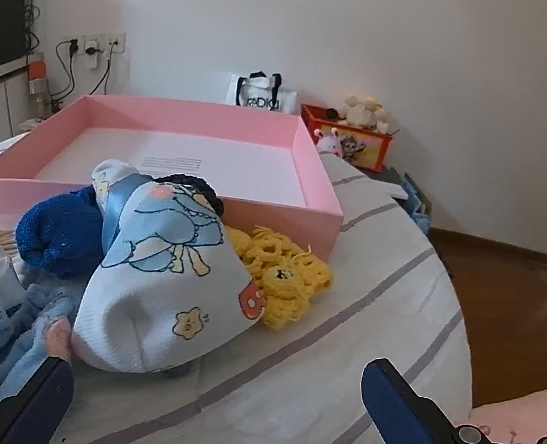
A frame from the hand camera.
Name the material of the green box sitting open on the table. The box is pink, and it looks like cardboard or plastic.
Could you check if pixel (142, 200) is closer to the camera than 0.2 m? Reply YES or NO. YES
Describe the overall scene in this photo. A table with a striped, pale surface holds an open pink box with a pile of soft fabric and knitted items in front of it. Behind it are a white bag with dark lettering and a red container with plush toys, against a plain wall with power outlets. Two dark gripper fingers reach in from the bottom of the view.
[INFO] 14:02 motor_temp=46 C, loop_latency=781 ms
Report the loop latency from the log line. 781 ms
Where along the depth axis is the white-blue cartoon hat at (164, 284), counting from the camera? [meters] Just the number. 0.136
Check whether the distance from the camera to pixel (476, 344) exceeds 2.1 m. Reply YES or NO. NO
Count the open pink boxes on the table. There is one open pink box.
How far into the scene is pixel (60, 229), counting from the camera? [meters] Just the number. 0.165
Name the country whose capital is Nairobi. Nairobi is the capital of Kenya.
